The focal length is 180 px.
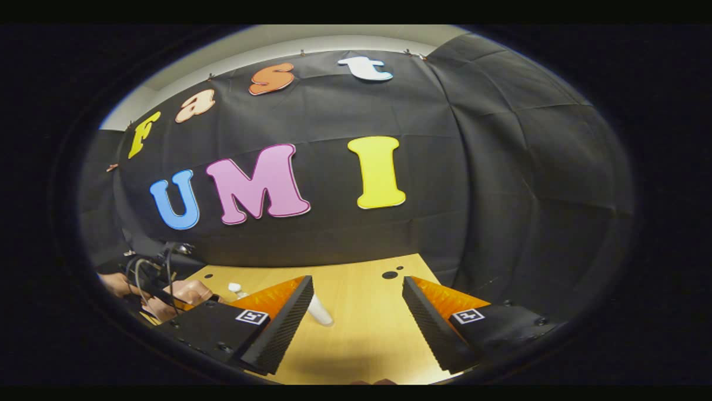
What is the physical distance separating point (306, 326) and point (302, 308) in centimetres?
37.9

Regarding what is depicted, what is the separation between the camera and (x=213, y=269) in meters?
0.683

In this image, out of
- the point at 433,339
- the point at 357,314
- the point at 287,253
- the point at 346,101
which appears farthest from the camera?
the point at 287,253

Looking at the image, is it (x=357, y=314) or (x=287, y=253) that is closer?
(x=357, y=314)

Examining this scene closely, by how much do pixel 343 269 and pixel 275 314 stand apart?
603mm

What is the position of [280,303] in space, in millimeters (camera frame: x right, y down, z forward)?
(-47, 71, 85)

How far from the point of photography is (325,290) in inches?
19.78

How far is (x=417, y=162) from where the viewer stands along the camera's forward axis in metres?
0.552

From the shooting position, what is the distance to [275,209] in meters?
0.565

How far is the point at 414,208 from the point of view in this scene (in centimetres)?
59.7

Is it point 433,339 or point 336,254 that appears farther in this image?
point 336,254

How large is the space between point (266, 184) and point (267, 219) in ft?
0.475

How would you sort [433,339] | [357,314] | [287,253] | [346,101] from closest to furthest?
[433,339] < [357,314] < [346,101] < [287,253]

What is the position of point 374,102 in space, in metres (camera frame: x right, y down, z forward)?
(0.061, -0.370, 0.494)

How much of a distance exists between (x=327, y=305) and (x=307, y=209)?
1.162ft

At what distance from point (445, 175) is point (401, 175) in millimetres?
171

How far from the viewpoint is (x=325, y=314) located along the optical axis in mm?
332

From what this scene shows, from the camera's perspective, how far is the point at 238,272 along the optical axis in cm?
65.7

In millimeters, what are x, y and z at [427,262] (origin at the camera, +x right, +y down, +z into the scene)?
(308, 289, 668)

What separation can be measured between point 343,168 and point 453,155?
15.59 inches

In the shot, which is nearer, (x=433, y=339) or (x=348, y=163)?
(x=433, y=339)

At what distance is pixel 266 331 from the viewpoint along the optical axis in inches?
2.00

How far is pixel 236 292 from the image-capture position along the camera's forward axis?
302 mm
